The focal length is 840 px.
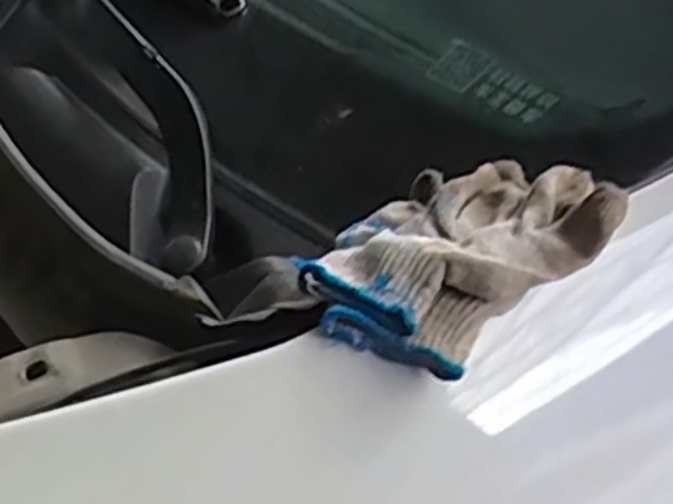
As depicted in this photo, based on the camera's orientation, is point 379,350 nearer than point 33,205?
Yes

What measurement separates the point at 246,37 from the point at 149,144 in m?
0.119

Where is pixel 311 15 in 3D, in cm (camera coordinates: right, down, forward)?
(-2.3, -21.7, 76.8)

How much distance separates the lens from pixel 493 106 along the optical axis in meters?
0.568

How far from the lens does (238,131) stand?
24.58 inches

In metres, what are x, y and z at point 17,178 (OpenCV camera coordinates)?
(-0.236, -0.055, 0.614)

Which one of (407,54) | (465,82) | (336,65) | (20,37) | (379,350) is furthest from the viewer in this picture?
(20,37)

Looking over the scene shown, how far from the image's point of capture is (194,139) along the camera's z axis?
23.63 inches

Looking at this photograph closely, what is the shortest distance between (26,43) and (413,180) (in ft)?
1.653

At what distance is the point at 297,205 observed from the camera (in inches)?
22.47

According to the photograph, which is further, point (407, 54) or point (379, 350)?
point (407, 54)

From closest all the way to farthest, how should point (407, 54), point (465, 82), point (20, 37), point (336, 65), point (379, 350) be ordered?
point (379, 350) < point (465, 82) < point (336, 65) < point (407, 54) < point (20, 37)

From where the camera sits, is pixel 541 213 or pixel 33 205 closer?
pixel 541 213

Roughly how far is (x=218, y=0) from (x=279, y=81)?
0.132m

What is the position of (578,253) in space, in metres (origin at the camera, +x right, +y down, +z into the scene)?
(0.119, 0.001, 0.419)

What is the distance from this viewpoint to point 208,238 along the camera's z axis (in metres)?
0.574

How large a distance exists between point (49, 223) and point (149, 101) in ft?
0.403

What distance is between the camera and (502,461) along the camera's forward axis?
853mm

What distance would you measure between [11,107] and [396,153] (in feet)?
1.101

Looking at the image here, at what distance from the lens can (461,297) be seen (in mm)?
407

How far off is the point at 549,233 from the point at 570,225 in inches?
0.45

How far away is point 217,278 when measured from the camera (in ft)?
1.761

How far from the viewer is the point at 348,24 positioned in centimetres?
74.9
